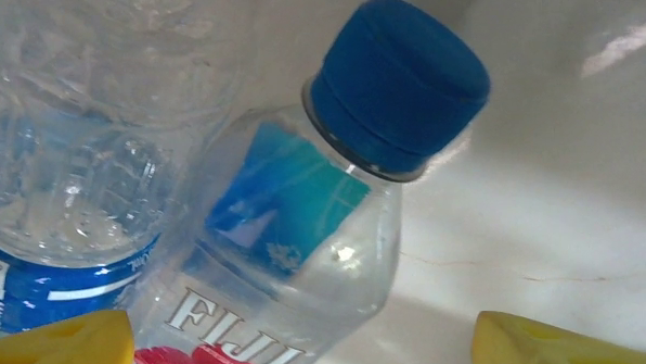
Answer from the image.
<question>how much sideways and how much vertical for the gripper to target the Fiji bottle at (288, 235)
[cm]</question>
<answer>0.3 cm left, then 2.4 cm up</answer>
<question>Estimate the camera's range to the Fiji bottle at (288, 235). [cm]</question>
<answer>8.6 cm</answer>
